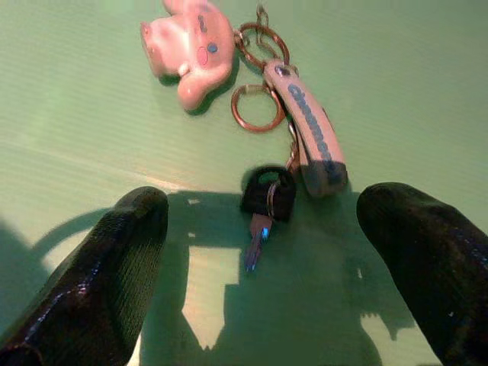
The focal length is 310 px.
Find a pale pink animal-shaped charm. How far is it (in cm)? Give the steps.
Position in the image: (188, 45)
Edge pixels: (156, 76), (223, 13)
Span in pixels = sqrt((223 - 156)**2 + (76 - 13)**2) = 92 px
Real span ~ 3.6 cm
Distance from the camera = focal length * real span / span in pixels = 310 * 3.6 / 92 = 12.1 cm
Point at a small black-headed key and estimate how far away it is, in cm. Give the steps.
Position in the image: (268, 198)
Edge pixels: (247, 270), (278, 166)
Span in pixels = sqrt((278 - 247)**2 + (270 - 166)**2) = 109 px
Real span ~ 4.2 cm
Distance from the camera = focal length * real span / span in pixels = 310 * 4.2 / 109 = 11.9 cm
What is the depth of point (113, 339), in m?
0.064
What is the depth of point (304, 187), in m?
0.128
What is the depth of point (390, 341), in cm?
11.2
